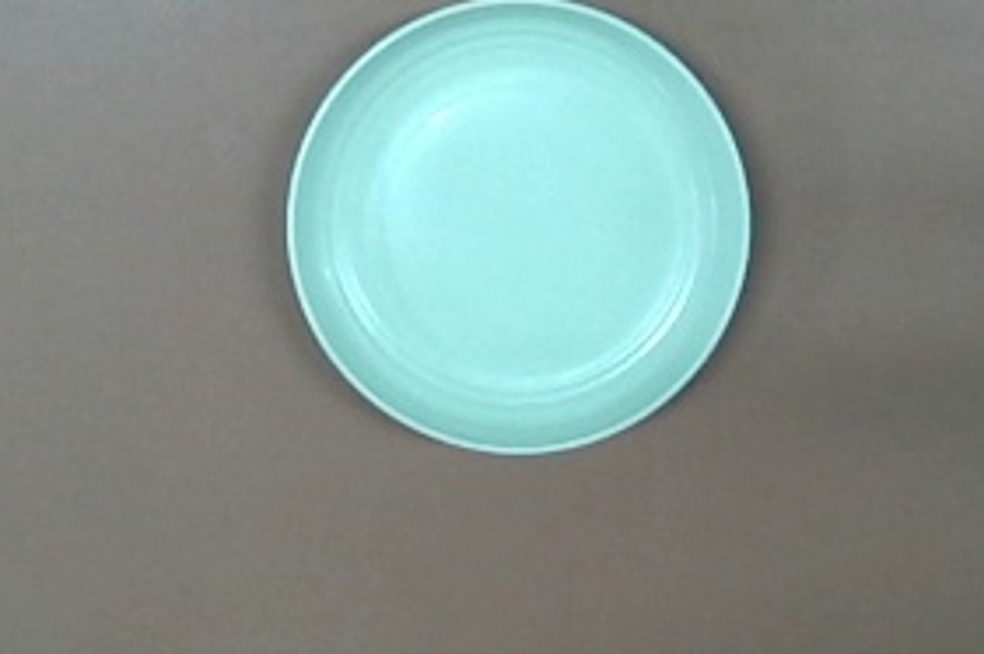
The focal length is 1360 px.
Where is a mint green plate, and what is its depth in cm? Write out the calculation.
Position in the image: (520, 225)
Edges: (285, 225), (751, 225)
Size in pixels = 751 - 285 = 466 px
Actual size ≈ 20.1 cm
Distance from the camera = focal length · actual size / size in pixels = 1360 · 20.1 / 466 = 58.7 cm
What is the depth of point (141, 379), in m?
0.631
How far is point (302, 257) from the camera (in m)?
0.596
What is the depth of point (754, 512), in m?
0.629
